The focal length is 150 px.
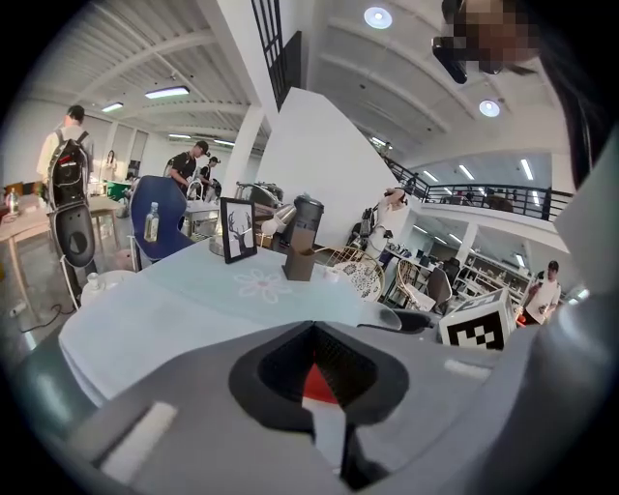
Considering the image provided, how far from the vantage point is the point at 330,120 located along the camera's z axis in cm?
254.9

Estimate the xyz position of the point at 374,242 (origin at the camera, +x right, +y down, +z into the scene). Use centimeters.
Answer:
(82.0, -9.2, 178.5)

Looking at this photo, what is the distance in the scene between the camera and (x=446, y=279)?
3.759 feet

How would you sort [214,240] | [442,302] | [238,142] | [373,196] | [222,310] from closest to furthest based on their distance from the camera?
[222,310], [214,240], [442,302], [238,142], [373,196]

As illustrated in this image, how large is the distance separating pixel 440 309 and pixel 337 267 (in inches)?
53.23

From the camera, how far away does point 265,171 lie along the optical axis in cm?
275.9

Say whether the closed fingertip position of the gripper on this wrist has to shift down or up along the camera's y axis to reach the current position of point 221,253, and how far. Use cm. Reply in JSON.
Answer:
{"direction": "up", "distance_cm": 3.9}

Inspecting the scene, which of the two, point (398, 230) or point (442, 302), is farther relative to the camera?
point (398, 230)

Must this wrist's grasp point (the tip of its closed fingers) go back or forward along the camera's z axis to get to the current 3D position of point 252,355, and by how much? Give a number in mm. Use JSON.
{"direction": "back", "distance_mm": 51}

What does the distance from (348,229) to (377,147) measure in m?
4.286

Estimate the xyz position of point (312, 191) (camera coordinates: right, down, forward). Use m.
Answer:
(0.045, -1.200, 2.928)

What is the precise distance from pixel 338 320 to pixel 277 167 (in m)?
3.143

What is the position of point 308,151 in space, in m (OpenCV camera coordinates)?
(-0.056, -2.040, 2.705)

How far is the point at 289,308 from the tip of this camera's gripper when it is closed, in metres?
0.245

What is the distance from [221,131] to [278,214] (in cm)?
506.6

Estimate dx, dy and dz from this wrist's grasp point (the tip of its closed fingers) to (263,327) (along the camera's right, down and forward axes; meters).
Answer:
(-0.099, 0.097, 0.145)

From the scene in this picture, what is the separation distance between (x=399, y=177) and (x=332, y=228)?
336.3 centimetres

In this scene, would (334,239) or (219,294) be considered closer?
(219,294)

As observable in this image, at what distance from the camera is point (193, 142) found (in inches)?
140.70

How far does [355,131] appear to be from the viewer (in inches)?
104.64

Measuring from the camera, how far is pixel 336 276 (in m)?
0.546

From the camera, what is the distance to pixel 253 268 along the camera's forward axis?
17.66 inches

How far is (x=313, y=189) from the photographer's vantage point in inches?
115.02

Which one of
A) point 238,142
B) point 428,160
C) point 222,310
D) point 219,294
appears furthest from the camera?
point 428,160

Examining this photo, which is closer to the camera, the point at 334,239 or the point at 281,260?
the point at 281,260

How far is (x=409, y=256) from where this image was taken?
5.724 feet

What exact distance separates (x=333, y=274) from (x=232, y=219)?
15.66 inches
